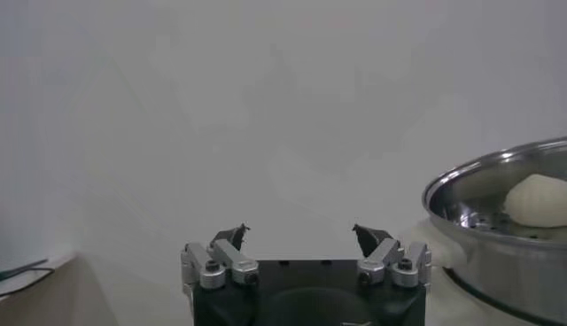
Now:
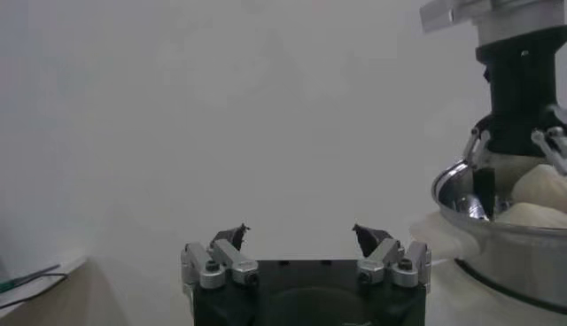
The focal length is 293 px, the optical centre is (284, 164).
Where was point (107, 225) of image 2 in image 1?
[98, 221]
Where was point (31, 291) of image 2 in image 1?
[16, 285]
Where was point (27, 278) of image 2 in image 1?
[13, 272]
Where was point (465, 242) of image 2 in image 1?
[453, 250]
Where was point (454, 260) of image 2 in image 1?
[442, 268]
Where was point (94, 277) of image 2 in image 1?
[82, 273]
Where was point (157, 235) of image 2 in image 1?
[148, 232]
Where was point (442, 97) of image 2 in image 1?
[439, 105]
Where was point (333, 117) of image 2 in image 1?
[329, 120]
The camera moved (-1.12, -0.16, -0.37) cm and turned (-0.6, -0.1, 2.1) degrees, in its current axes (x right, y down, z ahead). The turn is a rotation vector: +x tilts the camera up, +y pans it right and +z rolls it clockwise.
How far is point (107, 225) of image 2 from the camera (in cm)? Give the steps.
Match in image 1: (98, 221)
Lens distortion: small
Without the rotation = (98, 221) rotated by (0.6, 0.1, -2.1) degrees = (101, 225)
Disparity in x = 101 - 107 = -6 px, too small to triangulate
Depth ≈ 62.4 cm
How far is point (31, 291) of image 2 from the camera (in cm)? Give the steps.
Match in image 1: (16, 285)
Lens distortion: small
Without the rotation = (16, 285) rotated by (0.6, 0.1, -2.1) degrees = (23, 291)
Disparity in x = 23 - 31 = -8 px, too small to triangulate
Depth ≈ 49.9 cm
